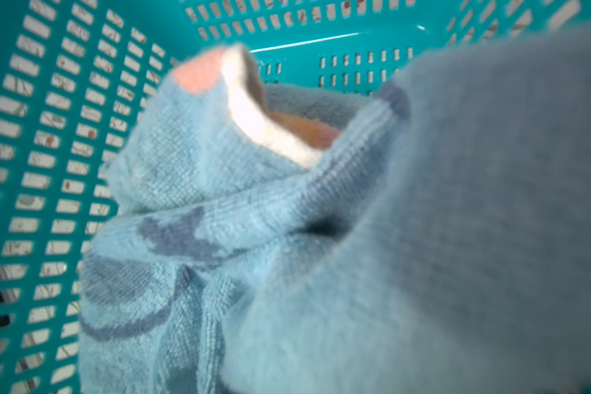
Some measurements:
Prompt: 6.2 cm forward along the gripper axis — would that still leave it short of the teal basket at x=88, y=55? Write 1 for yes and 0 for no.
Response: 1

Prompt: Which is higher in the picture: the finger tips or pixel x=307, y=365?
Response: the finger tips

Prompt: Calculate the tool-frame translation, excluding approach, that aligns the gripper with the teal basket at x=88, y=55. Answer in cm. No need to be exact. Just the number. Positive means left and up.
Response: 14, 10

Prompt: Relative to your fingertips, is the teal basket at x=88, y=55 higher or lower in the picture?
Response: higher

